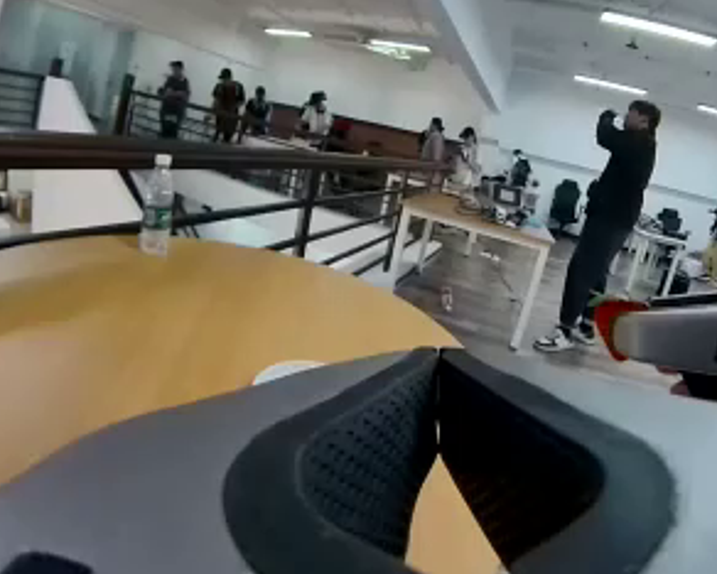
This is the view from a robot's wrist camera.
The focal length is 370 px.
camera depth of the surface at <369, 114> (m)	5.41
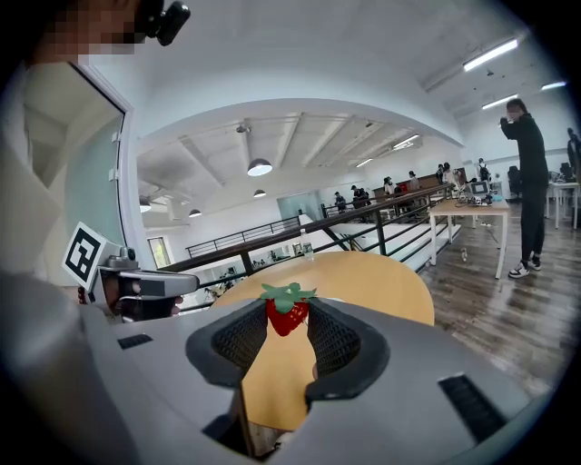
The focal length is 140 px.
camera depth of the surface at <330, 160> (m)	5.97
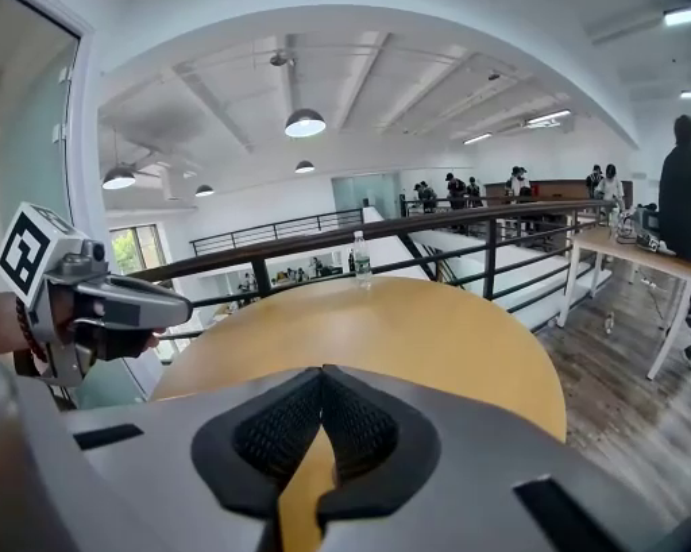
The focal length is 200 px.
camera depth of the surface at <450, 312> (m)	0.59
